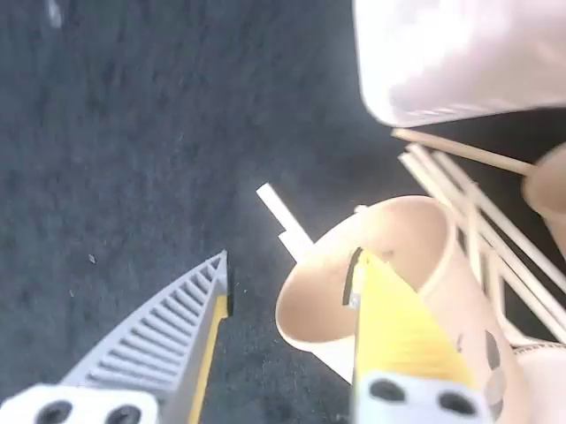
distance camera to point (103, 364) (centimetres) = 8.3
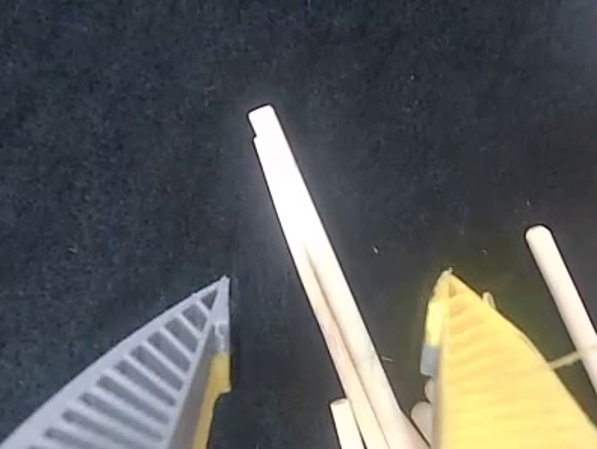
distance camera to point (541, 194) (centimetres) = 16.5
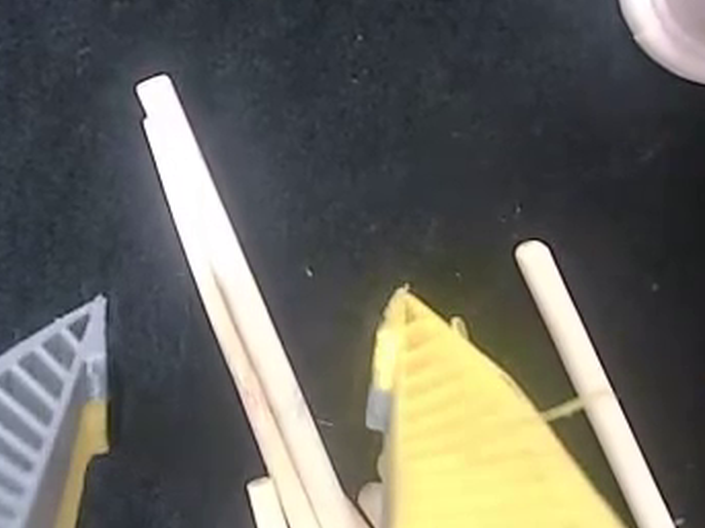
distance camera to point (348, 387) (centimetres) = 16.8
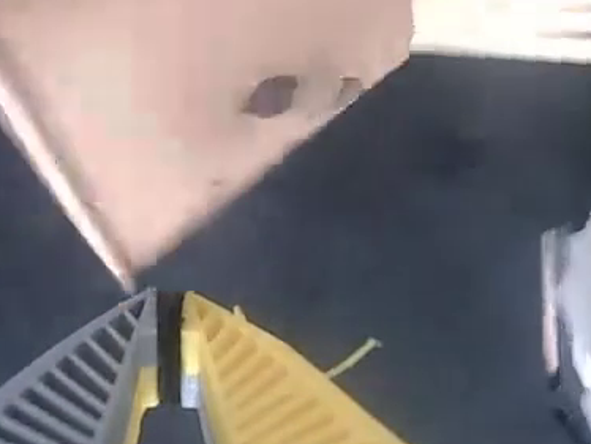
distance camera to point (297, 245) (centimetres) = 25.1
